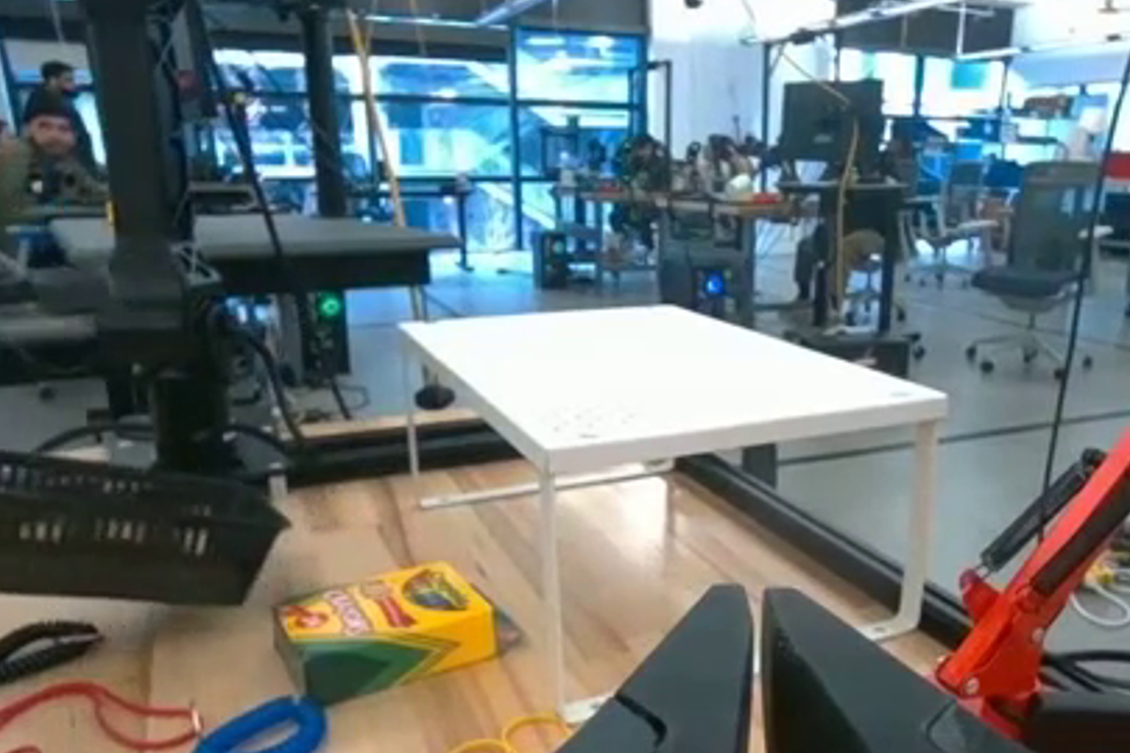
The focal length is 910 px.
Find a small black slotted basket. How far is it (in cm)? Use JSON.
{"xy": [65, 528], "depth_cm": 44.9}
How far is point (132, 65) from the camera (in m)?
0.570
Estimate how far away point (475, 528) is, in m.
0.644
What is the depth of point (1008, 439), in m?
3.219
